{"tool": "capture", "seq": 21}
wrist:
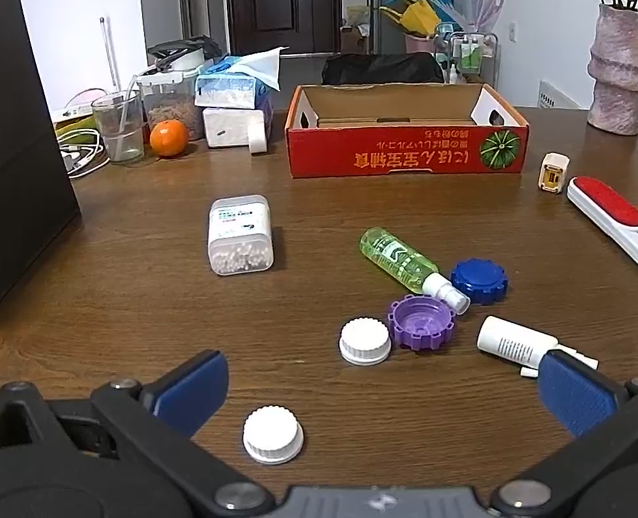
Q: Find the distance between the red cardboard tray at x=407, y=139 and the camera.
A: 61.9 centimeters from the camera.
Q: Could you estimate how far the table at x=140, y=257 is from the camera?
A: 52.9 centimeters or so.
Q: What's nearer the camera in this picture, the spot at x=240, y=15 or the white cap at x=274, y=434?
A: The white cap at x=274, y=434 is nearer.
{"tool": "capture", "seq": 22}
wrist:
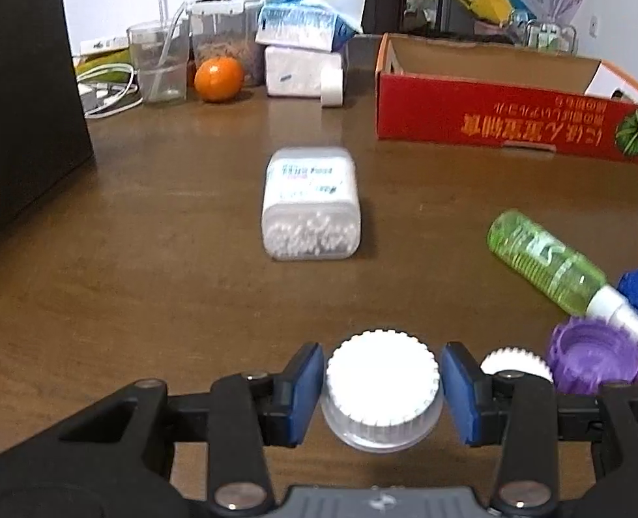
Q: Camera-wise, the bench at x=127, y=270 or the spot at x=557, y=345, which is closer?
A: It looks like the spot at x=557, y=345 is nearer.
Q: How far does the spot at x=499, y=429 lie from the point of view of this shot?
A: 9.5 centimeters or so.
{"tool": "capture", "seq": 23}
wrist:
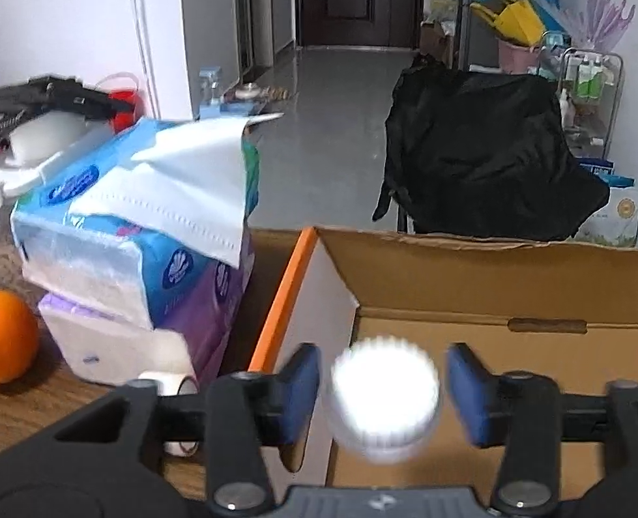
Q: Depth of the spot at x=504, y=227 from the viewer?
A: 110.3 centimeters from the camera.
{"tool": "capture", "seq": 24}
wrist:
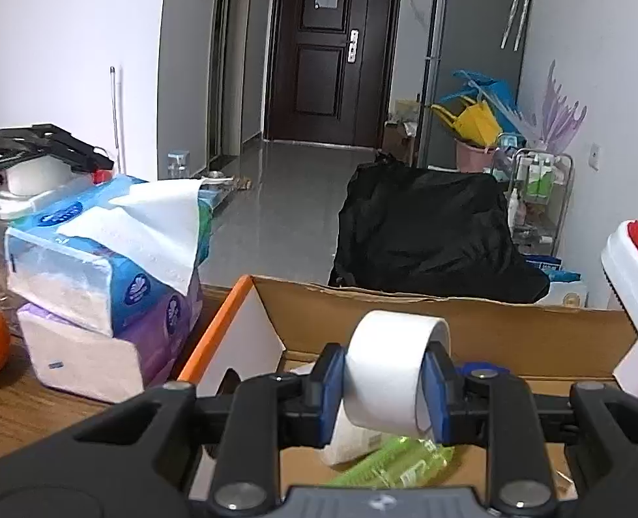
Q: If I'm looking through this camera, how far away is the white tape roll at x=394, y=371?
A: Estimated at 12.6 centimeters.
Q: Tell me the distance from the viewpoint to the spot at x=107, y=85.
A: 240.6 centimeters from the camera.
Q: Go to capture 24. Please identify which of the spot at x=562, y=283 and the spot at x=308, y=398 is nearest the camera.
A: Pretty sure it's the spot at x=308, y=398.
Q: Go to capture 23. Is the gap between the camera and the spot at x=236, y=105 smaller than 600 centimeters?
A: Yes
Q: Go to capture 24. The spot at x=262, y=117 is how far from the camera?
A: Roughly 457.2 centimeters from the viewpoint.
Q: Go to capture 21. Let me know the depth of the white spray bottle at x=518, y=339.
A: Depth: 35.0 centimeters.
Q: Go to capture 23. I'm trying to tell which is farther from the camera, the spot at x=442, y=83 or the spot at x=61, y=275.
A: My answer is the spot at x=442, y=83.
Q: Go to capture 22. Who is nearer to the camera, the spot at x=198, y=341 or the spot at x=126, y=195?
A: It's the spot at x=198, y=341.
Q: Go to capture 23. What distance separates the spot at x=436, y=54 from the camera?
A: I'd estimate 366.1 centimeters.
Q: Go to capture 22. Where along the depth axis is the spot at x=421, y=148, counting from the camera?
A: Its depth is about 47.3 centimeters.
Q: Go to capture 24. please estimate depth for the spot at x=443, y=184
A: Roughly 140.9 centimeters.
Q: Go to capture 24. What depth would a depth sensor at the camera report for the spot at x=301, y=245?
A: It's about 249.0 centimeters away.
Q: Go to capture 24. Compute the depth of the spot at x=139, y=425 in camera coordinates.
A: 8.8 centimeters, roughly.
